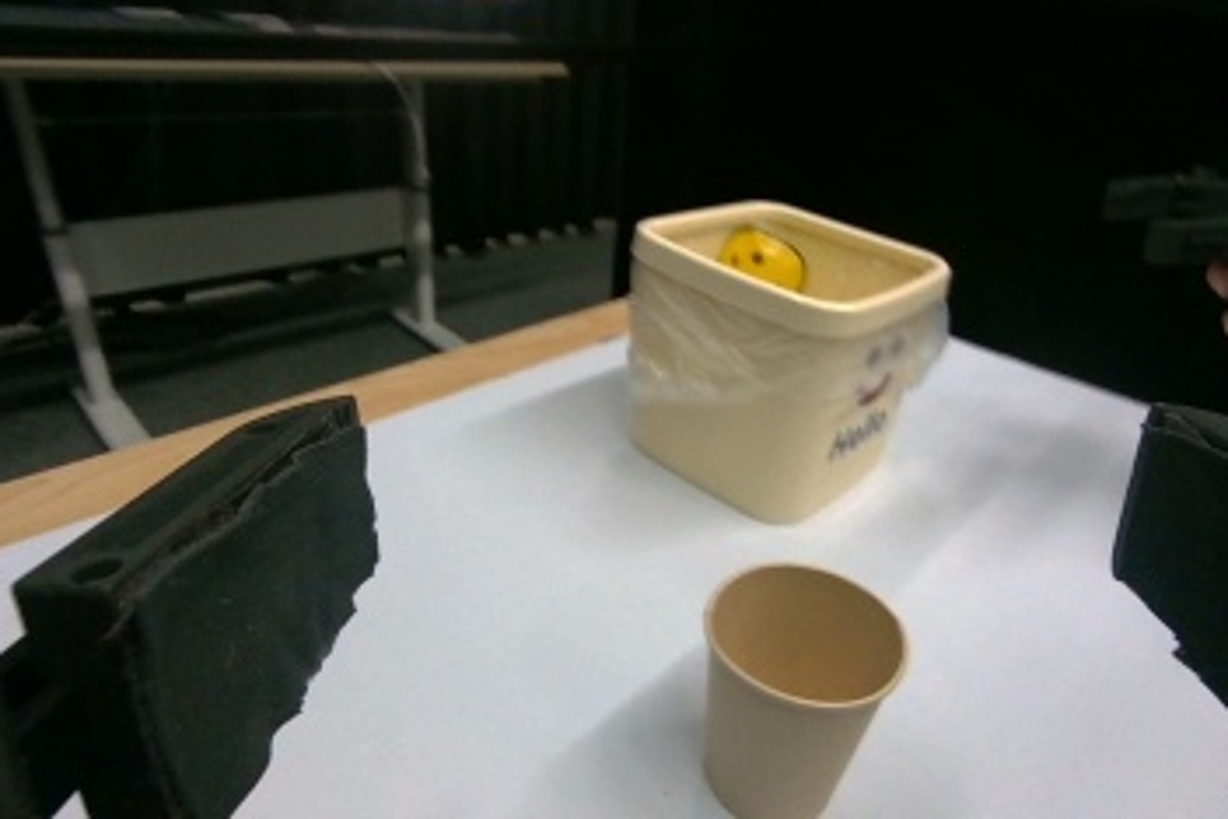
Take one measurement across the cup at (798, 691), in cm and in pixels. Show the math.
Real size ≈ 6.8 cm
Edge pixels: (708, 691), (890, 691)
Size in pixels = 890 - 708 = 182 px
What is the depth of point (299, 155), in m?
2.011
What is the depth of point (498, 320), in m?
2.328
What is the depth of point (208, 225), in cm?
175.4
